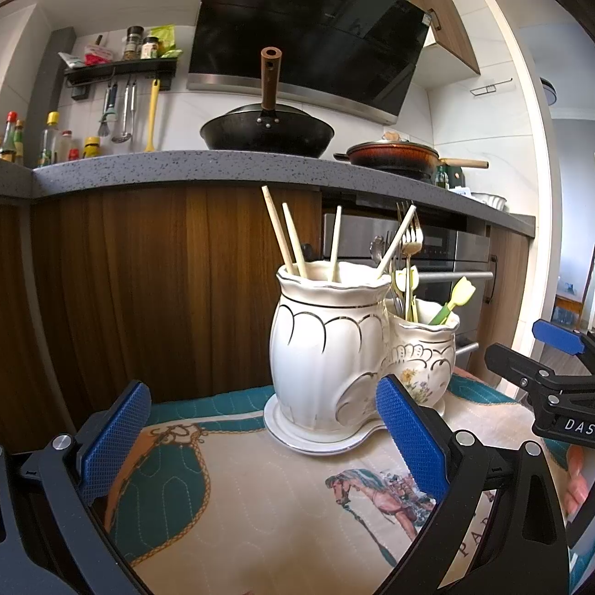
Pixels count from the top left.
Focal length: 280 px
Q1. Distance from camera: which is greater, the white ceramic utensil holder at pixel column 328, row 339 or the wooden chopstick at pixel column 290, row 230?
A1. The wooden chopstick

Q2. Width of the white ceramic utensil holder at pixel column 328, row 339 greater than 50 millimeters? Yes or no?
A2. Yes

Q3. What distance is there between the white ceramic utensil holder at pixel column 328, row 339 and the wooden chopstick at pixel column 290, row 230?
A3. About 0.10 meters

